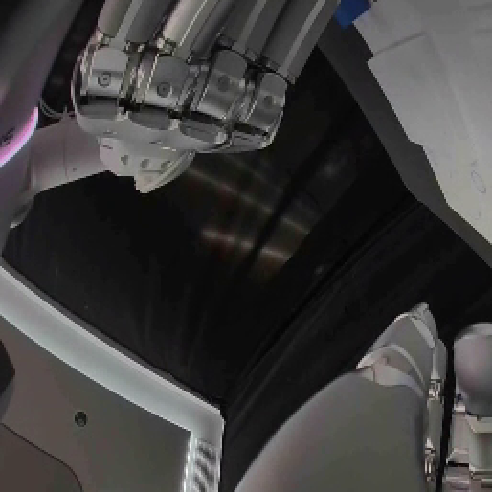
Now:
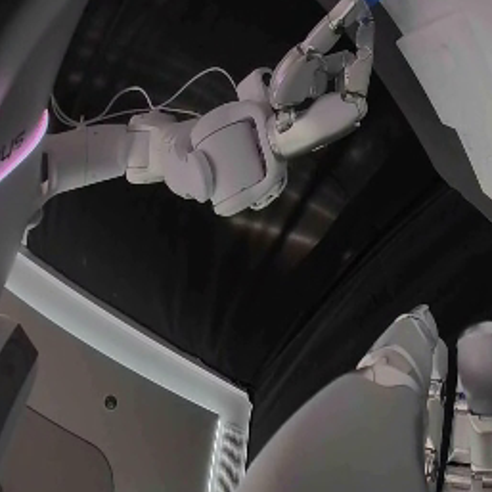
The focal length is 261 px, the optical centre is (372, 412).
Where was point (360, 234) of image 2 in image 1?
[332, 249]
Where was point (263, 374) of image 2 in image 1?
[236, 389]
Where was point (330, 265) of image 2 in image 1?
[301, 279]
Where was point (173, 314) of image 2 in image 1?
[145, 329]
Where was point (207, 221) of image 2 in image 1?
[180, 234]
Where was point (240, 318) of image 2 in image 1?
[212, 333]
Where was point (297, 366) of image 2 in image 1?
[269, 381]
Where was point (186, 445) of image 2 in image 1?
[158, 462]
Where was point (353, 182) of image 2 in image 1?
[325, 198]
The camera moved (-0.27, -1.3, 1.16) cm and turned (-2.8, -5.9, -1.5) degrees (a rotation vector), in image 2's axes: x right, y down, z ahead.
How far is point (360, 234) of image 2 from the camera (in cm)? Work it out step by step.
In image 1: (332, 249)
Lens distortion: too large to triangulate
Depth by eye: about 99.7 cm
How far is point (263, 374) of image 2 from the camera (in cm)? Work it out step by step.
In image 1: (236, 389)
Lens distortion: too large to triangulate
Depth by eye: about 148.0 cm
